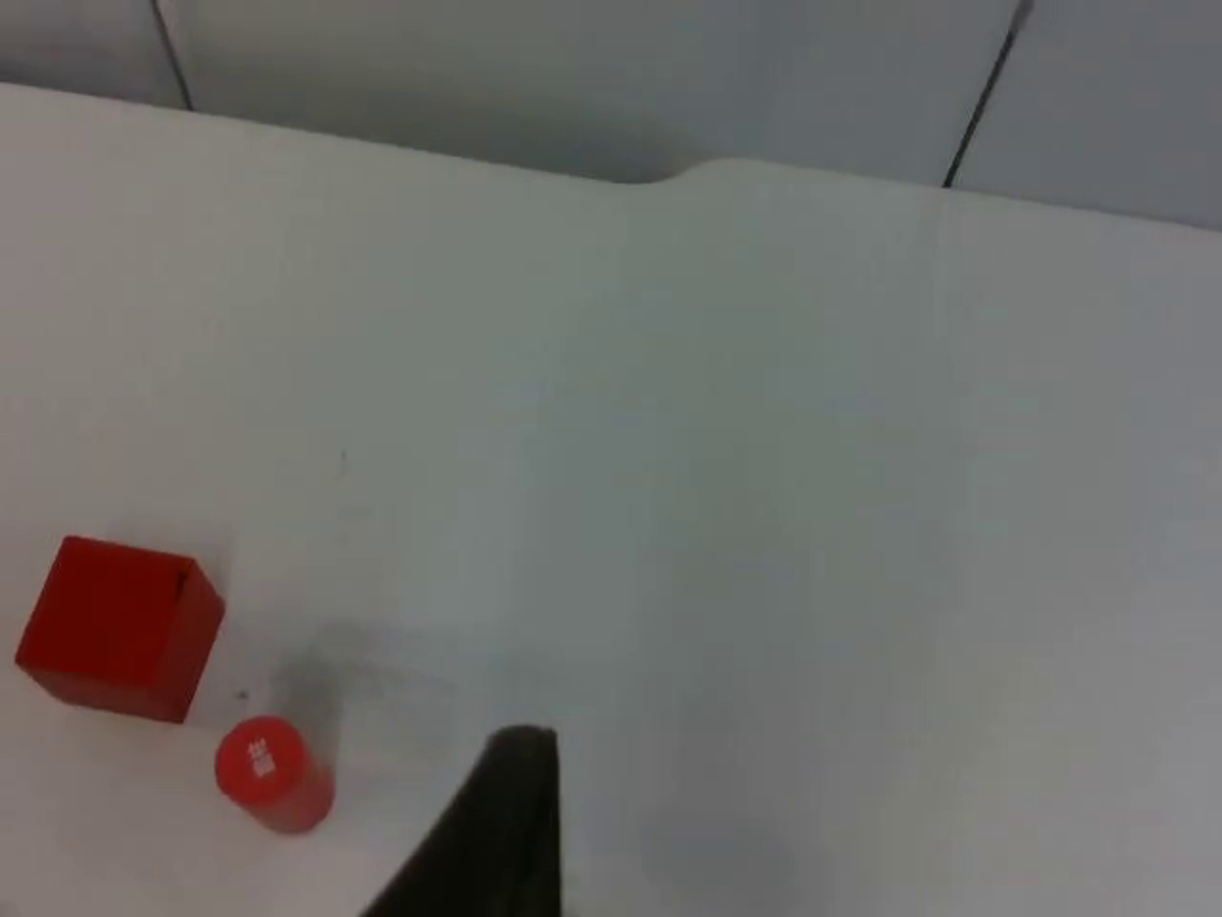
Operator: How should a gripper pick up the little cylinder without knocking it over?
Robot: Gently, by its sides
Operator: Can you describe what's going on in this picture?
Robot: A red block and a small red cylinder with a white marking on top sit near the lower left of a mostly empty white surface. A dark, blurry shape pokes in from the bottom edge, probably part of the gripper. Beyond the surface's far edge is a grey area with dark lines running across it.
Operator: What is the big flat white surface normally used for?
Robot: It is normally used as a work surface for putting things on.
